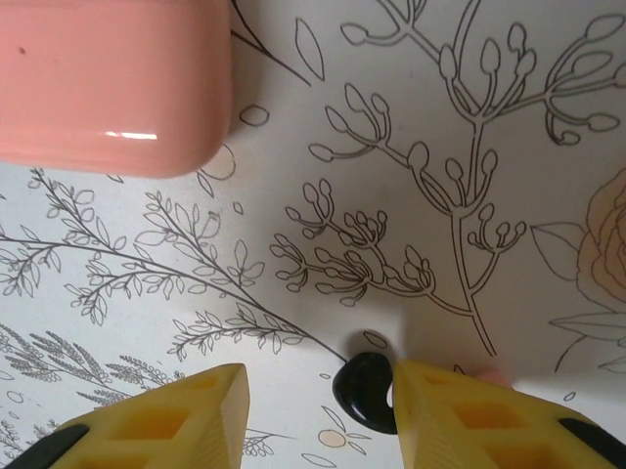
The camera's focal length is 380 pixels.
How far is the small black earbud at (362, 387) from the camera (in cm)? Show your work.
True span ≈ 1.8 cm
Opposite edges: (360, 353), (365, 426)
Apparent span = √((365 - 360)² + (426 - 353)²) = 73 px
Distance from the camera = focal length × true span / apparent span = 380 × 1.8 / 73 = 9.4 cm
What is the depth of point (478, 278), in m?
0.09
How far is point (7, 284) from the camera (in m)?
0.12
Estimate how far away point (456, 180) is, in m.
0.08
